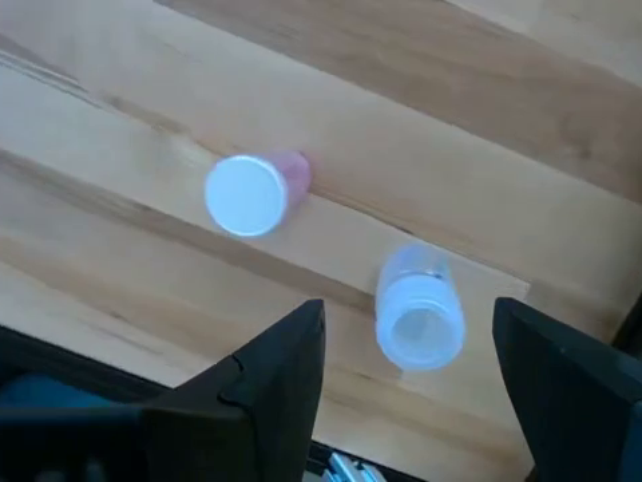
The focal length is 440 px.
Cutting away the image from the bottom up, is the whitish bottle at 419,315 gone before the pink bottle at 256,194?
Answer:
Yes.
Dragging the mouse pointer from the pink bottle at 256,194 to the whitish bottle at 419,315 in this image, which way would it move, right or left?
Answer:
Right.
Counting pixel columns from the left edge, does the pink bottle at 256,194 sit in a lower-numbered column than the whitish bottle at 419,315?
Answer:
Yes.
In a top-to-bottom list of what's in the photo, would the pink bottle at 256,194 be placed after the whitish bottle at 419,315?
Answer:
No.
